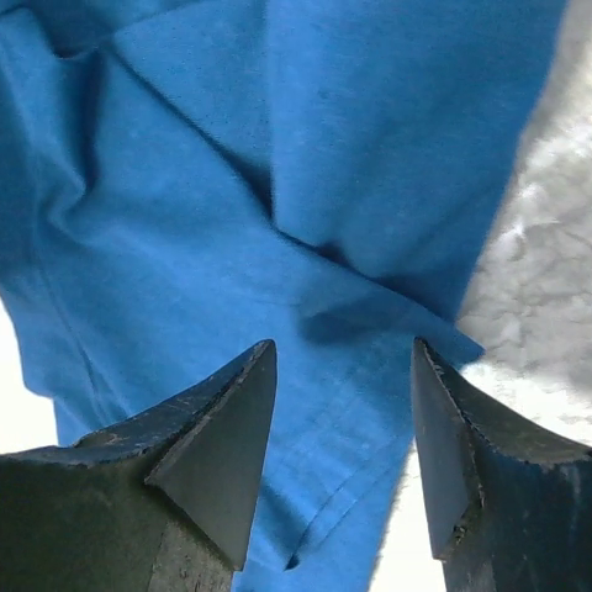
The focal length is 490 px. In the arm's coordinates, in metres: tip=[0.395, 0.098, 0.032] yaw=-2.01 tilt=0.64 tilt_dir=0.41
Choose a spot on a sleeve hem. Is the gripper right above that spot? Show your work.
Sleeve hem: at (363, 371)
Where the gripper would land: (360, 335)
Offset right in the image: about 0.000 m
Offset up in the image: about -0.014 m
Image right, in the arm's axes = (cos(yaw), sin(yaw)) = (cos(-2.01), sin(-2.01)) = (-0.425, -0.905)
Image up, in the arm's axes = (-sin(yaw), cos(yaw)) = (0.905, -0.425)
Move = offset right * image right + offset up * image up = 0.000 * (-0.425, -0.905) + (-0.014) * (0.905, -0.425) = (-0.013, 0.006) m
New position = tip + move = (0.395, 0.098) + (-0.013, 0.006) = (0.382, 0.104) m
Distance to move = sqrt((-0.013)^2 + 0.006^2) = 0.014 m
Lined up (within 0.02 m)? 0.014 < 0.02, so yes
